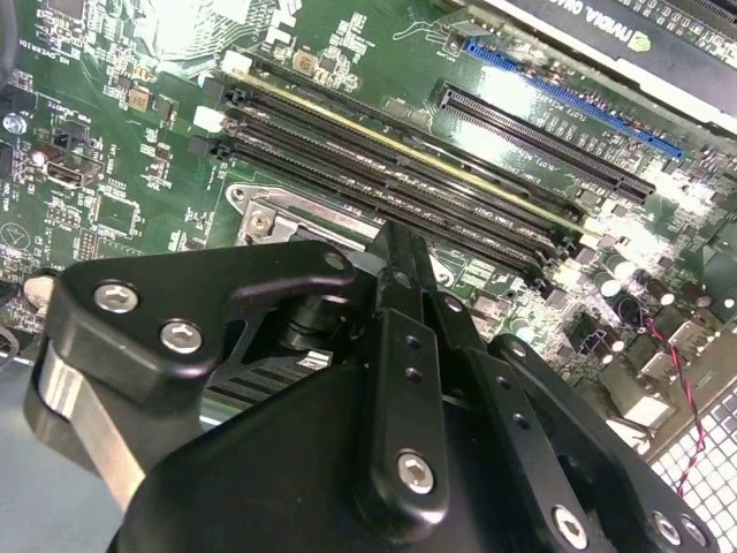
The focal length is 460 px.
I'd like the distance from the camera to the spot at pixel [392, 398].
1. 7.5 cm
2. 2.7 cm
3. 4.5 cm
4. 12.3 cm
1.
From this vantage point, how far off is the spot at pixel [678, 531]?
1. 7.8 cm
2. 29.9 cm
3. 4.0 cm
4. 15.3 cm
1.
Figure out whether the spot at pixel [109, 125] or the spot at pixel [708, 90] is nearer the camera.
1. the spot at pixel [109, 125]
2. the spot at pixel [708, 90]
2.
Quick one: depth of the spot at pixel [374, 278]?
1. 12.3 cm
2. 25.8 cm
1.
